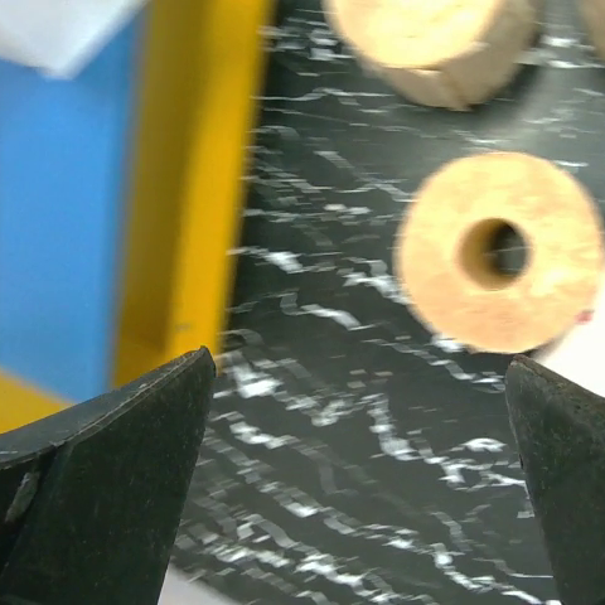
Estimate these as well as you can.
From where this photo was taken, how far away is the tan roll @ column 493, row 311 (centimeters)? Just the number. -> 27.8
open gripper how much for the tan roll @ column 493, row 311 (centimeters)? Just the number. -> 11.0
